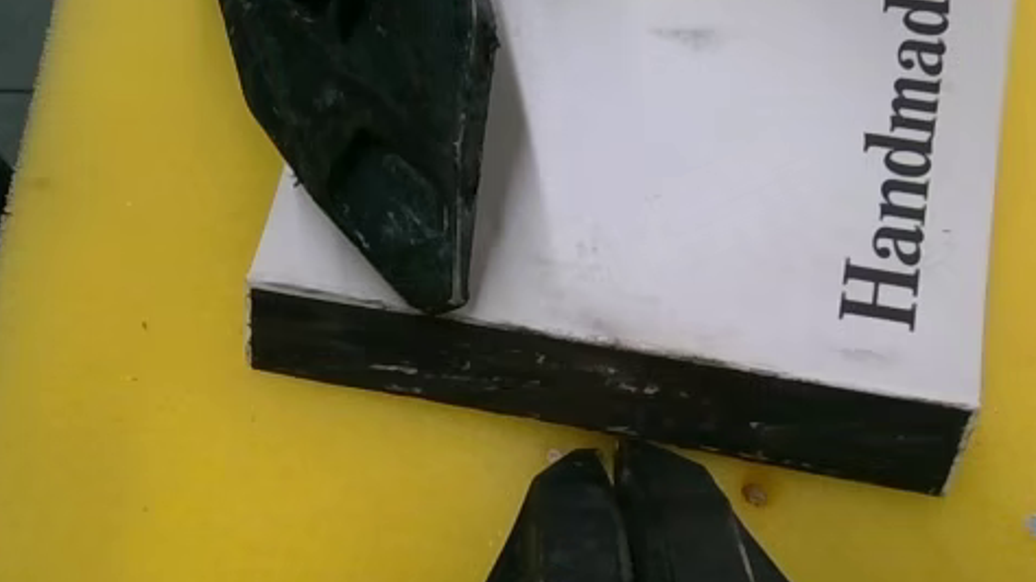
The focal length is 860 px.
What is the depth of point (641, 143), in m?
0.10
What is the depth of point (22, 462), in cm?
10.4
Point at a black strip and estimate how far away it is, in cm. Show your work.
Location: (897, 443)
Edges: (250, 324), (956, 453)
Apparent span = √((956 − 250)² + (453 − 324)²) = 718 px
Physical span ≈ 8.2 cm
Distance from the camera = focal length × physical span / apparent span = 860 × 8.2 / 718 = 9.8 cm
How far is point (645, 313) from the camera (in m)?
0.09
